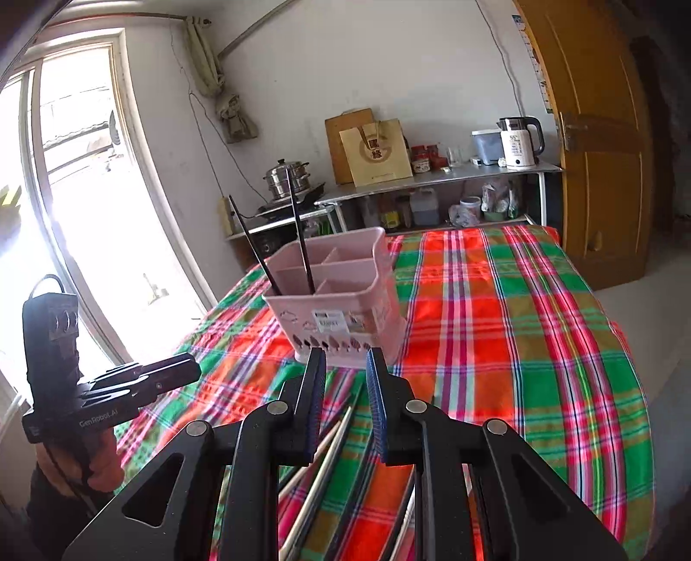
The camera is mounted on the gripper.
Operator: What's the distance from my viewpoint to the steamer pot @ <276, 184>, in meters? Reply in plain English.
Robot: The distance between the camera and the steamer pot @ <276, 184> comes out to 1.407 meters.
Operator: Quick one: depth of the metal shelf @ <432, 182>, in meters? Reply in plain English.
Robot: Seen from the camera, the metal shelf @ <432, 182> lies at a depth of 1.023 meters.
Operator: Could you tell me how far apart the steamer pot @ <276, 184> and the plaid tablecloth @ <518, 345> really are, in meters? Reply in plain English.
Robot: The straight-line distance between the steamer pot @ <276, 184> and the plaid tablecloth @ <518, 345> is 1.454 meters.
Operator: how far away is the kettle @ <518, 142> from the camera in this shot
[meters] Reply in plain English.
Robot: In this image, the depth of the kettle @ <518, 142> is roughly 0.807 meters.
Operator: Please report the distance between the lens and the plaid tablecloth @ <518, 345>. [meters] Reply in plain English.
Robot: The plaid tablecloth @ <518, 345> sits 0.255 meters from the camera.
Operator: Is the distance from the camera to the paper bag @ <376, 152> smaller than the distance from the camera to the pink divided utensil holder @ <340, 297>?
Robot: No
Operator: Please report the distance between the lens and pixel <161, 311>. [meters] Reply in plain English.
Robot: From the lens, pixel <161, 311> is about 2.831 meters away.
